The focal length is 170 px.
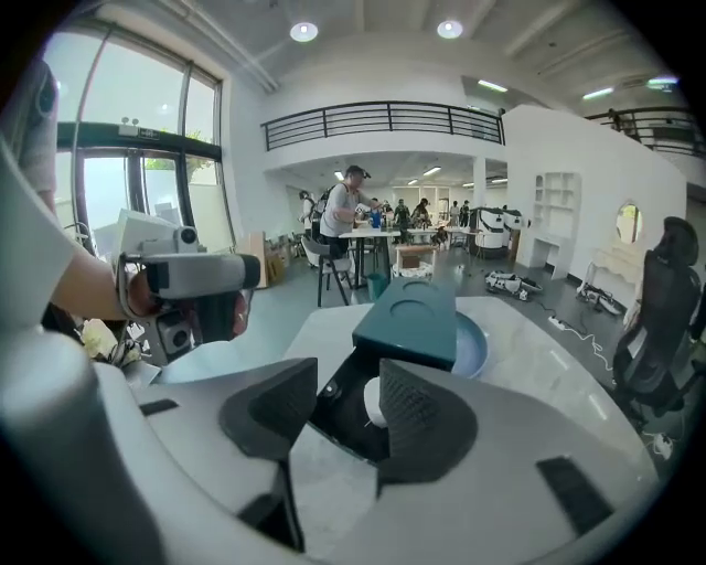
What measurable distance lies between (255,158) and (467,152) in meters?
4.96

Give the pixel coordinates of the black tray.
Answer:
(344, 425)

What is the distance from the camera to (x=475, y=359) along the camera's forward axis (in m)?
0.27

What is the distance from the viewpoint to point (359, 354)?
0.25m

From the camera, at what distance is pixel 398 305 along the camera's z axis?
0.32 m

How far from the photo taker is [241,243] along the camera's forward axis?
8.738ft

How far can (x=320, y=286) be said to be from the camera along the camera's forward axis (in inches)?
74.00

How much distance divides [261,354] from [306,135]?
4.58 metres

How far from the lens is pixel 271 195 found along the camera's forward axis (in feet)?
12.95

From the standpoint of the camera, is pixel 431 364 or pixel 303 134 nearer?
pixel 431 364

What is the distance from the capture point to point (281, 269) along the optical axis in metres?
3.21

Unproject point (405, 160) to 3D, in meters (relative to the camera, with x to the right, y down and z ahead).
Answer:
(1.497, -3.333, 3.944)

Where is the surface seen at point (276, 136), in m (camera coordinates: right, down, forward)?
(-1.908, -3.630, 3.207)

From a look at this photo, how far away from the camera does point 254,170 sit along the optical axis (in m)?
3.12

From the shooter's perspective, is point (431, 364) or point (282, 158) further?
point (282, 158)

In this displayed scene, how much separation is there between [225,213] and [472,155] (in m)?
5.67

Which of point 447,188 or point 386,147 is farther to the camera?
point 447,188

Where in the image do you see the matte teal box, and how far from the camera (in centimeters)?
[407, 320], 27.5 centimeters

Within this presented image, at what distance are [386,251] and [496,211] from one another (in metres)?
2.67
